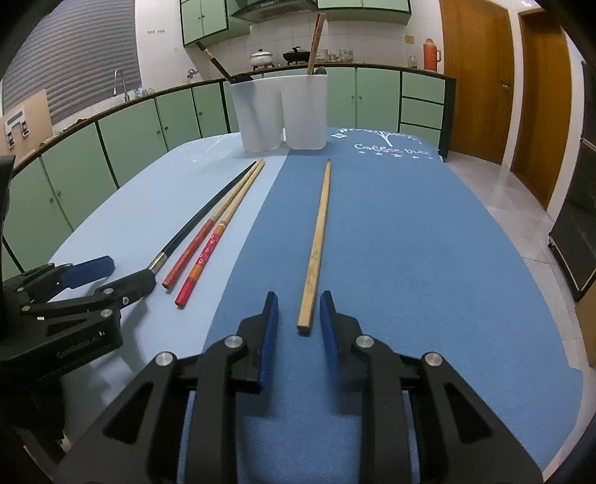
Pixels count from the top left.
**Question:** does the two-tone blue table mat located at column 410, row 242 exceed 100 millimeters in distance from the camera
(Y/N)
**Answer:** Y

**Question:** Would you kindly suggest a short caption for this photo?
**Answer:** Robot gripper at work in a kitchen

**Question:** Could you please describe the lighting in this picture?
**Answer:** The scene is evenly lit with soft light and no harsh glare.

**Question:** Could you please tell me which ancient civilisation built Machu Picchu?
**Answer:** The Inca

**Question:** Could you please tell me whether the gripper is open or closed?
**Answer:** The gripper is open, with a clear gap between its two fingers.

